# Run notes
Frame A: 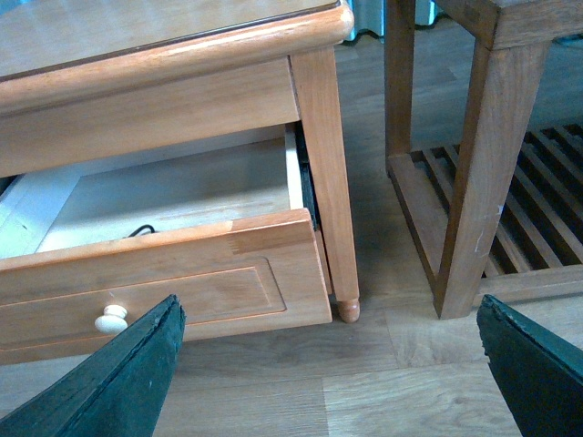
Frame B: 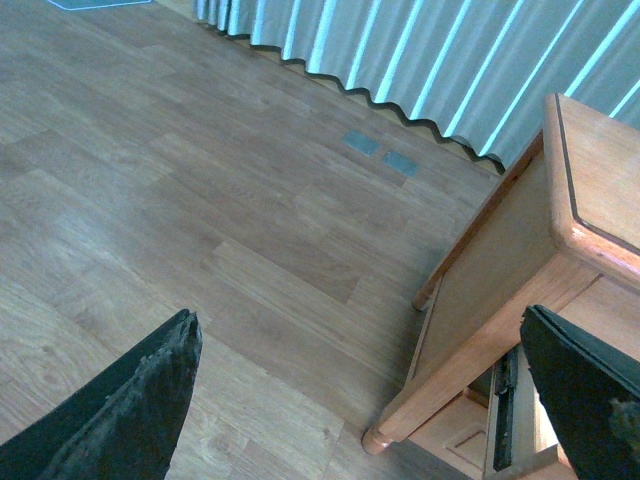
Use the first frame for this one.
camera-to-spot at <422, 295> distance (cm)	63.8
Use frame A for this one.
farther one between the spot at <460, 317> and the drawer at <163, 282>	spot at <460, 317>
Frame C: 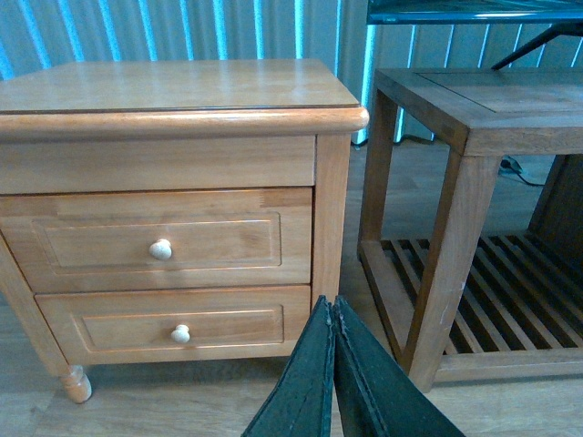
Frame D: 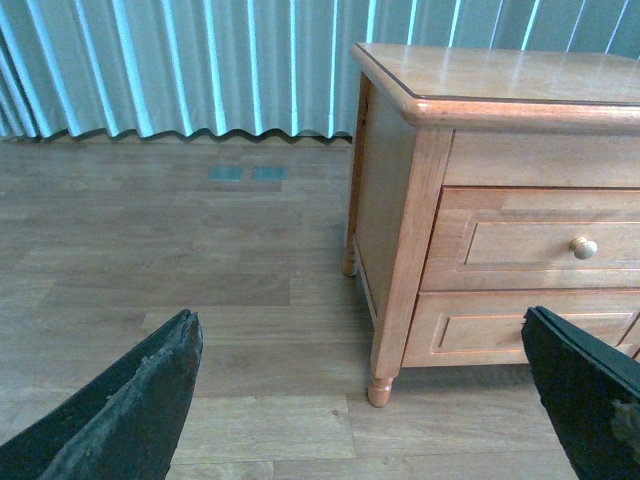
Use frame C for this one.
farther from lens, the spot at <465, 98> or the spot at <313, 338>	spot at <465, 98>
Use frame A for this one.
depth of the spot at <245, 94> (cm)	31.4
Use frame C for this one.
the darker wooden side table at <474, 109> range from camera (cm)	44.4
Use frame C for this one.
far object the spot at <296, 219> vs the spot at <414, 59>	spot at <414, 59>
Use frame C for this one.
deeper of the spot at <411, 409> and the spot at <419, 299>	spot at <419, 299>
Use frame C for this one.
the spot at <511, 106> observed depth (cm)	45.8
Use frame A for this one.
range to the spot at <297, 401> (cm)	55.6
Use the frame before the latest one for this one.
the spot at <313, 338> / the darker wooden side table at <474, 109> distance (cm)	45.6
